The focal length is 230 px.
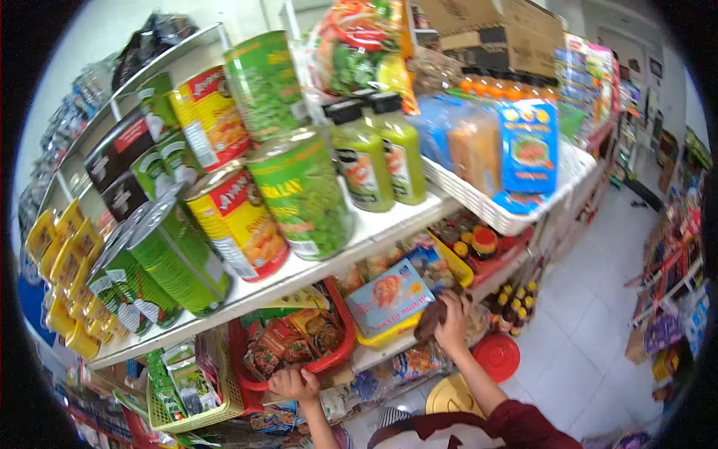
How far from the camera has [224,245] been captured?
190 mm

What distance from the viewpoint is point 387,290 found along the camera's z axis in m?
0.48

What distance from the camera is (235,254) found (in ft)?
0.64

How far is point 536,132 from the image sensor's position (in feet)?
0.60

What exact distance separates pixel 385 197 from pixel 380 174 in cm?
3.0

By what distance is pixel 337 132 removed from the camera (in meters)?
0.22

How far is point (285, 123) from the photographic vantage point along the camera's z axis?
21.3 centimetres

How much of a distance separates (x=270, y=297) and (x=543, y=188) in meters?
0.32

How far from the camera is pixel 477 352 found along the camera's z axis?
39.51 inches

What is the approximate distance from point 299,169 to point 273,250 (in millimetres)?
90

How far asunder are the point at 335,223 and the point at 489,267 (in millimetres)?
460

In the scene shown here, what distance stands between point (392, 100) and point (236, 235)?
200 mm

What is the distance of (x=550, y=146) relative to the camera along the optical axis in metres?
0.18

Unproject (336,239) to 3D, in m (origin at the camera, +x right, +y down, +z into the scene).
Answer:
(-0.030, 0.014, 0.226)

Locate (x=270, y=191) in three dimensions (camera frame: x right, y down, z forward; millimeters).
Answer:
(-82, -29, 182)

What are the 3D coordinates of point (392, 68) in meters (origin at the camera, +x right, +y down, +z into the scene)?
(0.038, -0.240, 0.293)

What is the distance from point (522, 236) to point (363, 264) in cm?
48.1

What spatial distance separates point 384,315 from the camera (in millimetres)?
468
